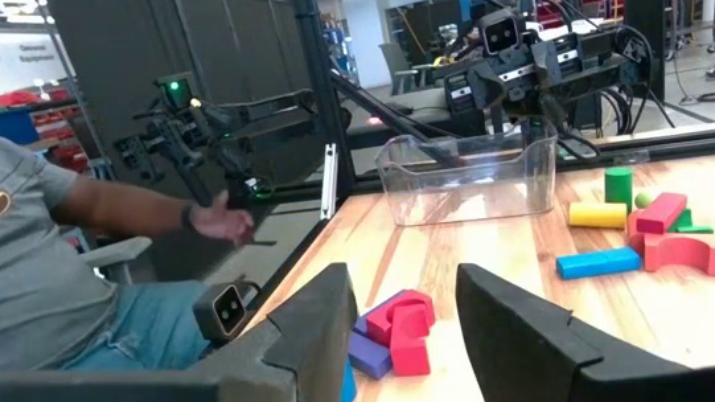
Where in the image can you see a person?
(44, 259)

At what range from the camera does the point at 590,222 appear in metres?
0.52

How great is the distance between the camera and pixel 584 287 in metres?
0.42

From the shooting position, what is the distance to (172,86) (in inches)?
32.65

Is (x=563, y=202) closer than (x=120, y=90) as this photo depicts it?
Yes

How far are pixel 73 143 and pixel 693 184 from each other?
3254 mm

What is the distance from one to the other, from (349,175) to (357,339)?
0.48 meters

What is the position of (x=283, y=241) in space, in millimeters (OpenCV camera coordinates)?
(-133, 73, 783)

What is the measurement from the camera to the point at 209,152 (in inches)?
35.41

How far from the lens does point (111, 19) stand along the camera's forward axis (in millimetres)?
1643

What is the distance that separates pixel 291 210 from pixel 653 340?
27.15 inches

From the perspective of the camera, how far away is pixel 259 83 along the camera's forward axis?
2780mm

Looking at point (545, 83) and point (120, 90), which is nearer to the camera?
point (545, 83)

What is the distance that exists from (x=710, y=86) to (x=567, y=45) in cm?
429.7

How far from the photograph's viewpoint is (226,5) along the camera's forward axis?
8.157 ft

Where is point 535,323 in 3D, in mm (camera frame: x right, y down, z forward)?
(30, 21, 72)

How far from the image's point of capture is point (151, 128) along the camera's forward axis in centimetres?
83.4
